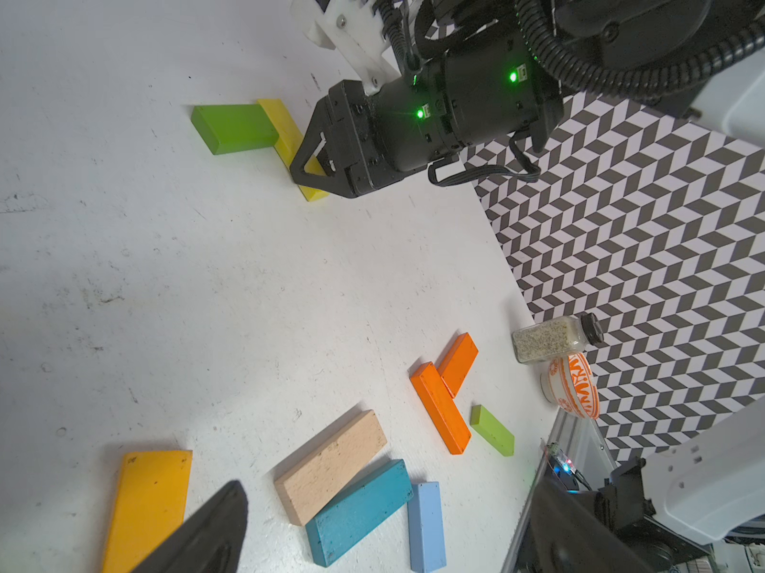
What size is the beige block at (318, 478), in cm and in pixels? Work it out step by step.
True size ≈ 9.1 cm
Opposite edges: (284, 506), (382, 429)
Size in pixels = √((382 - 284)² + (506 - 429)²) = 125 px
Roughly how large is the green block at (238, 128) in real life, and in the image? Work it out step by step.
True size ≈ 6.3 cm
Opposite edges: (197, 130), (274, 127)
Size in pixels = √((274 - 197)² + (130 - 127)²) = 77 px
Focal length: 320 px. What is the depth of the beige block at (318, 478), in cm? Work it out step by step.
Depth = focal length × true size / size in pixels = 320 × 9.1 / 125 = 23.3 cm
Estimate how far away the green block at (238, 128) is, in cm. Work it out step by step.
Depth = focal length × true size / size in pixels = 320 × 6.3 / 77 = 26.2 cm
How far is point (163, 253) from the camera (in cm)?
20.5
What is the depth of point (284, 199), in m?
0.287
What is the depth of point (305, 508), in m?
0.208
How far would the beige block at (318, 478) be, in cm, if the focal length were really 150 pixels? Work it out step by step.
Depth = focal length × true size / size in pixels = 150 × 9.1 / 125 = 10.9 cm
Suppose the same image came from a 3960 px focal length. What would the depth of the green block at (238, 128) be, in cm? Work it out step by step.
Depth = focal length × true size / size in pixels = 3960 × 6.3 / 77 = 324.0 cm
